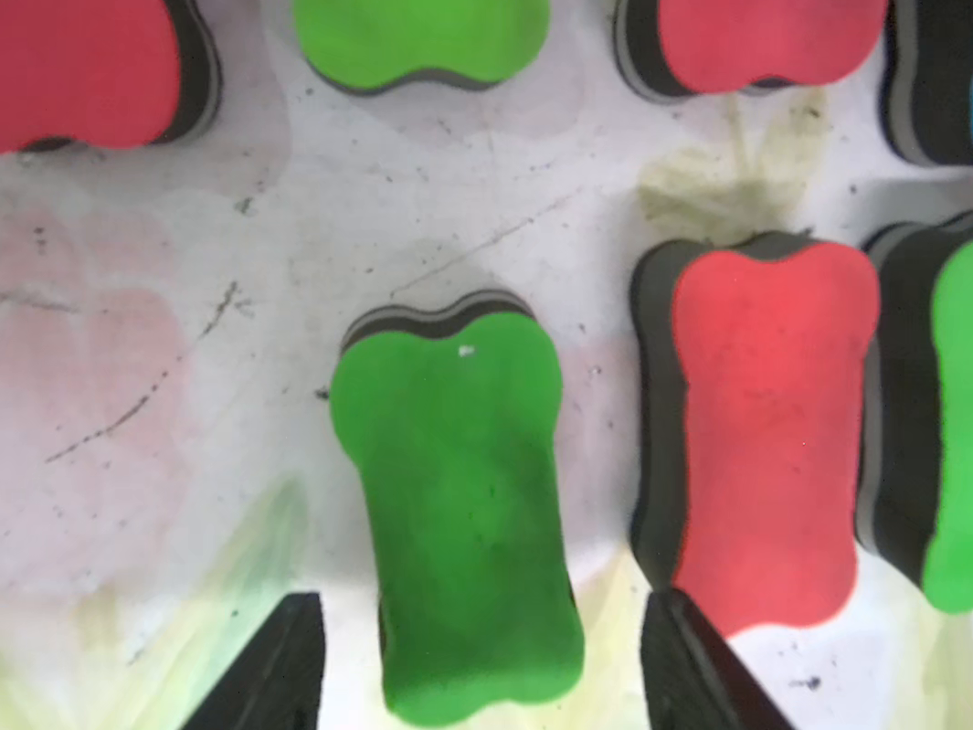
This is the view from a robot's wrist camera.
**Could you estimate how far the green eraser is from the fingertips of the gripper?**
1.9 cm.

